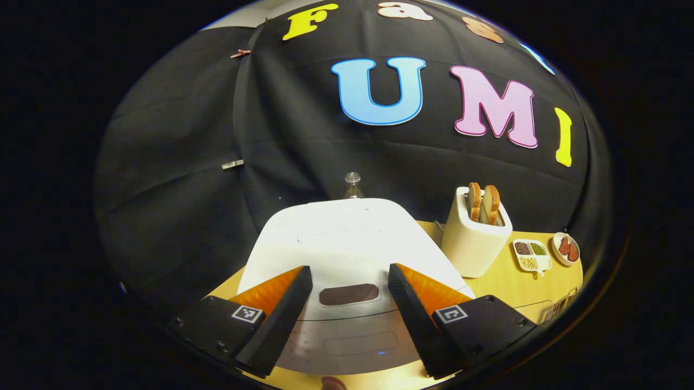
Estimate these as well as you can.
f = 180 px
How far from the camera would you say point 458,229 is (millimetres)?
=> 295 millimetres
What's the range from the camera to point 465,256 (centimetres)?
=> 28.0 centimetres
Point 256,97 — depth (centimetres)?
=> 58.4 centimetres
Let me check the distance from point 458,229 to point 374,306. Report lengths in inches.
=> 10.5 inches
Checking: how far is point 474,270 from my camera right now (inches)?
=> 10.6 inches
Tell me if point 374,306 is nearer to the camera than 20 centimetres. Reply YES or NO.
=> YES
